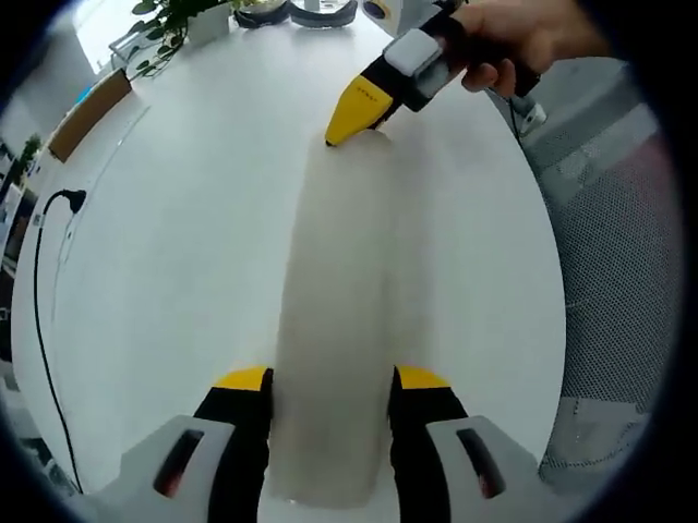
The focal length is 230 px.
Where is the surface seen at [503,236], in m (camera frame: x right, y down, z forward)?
(0.134, -0.022, 0.155)

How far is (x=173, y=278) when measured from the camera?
0.134 meters

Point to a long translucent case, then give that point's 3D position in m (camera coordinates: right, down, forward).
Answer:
[333,327], at (-0.003, 0.028, 0.099)

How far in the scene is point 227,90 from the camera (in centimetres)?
21.3

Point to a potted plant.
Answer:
(176, 16)

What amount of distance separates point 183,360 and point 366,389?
11.9cm

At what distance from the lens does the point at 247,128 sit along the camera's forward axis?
0.183 meters

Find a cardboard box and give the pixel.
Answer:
(87, 108)

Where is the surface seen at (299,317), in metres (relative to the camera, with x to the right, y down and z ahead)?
(-0.019, 0.024, 0.102)

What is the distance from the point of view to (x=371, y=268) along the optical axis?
0.352ft

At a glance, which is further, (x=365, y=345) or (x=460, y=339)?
(x=460, y=339)

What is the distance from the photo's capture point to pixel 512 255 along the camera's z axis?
0.493ft

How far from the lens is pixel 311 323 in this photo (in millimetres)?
100

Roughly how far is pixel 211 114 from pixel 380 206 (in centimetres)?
23.4

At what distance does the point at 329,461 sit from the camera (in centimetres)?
7.8

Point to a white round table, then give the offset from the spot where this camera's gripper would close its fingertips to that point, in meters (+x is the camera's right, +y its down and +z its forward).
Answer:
[164, 239], offset (-0.137, -0.070, 0.019)

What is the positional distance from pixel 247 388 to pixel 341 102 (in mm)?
159

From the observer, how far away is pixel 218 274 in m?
0.136

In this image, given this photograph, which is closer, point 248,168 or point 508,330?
point 508,330

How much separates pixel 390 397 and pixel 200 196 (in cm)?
19.0

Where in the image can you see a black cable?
(36, 272)
